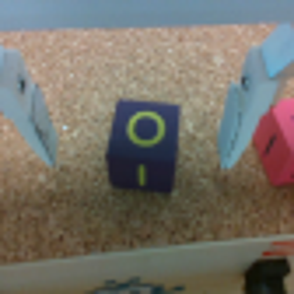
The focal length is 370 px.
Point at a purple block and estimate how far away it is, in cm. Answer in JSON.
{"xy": [141, 152], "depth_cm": 17.7}
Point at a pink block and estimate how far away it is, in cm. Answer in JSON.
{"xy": [274, 134], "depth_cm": 19.1}
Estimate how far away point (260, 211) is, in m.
0.197
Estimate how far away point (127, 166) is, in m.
0.182
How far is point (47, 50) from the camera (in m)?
0.260
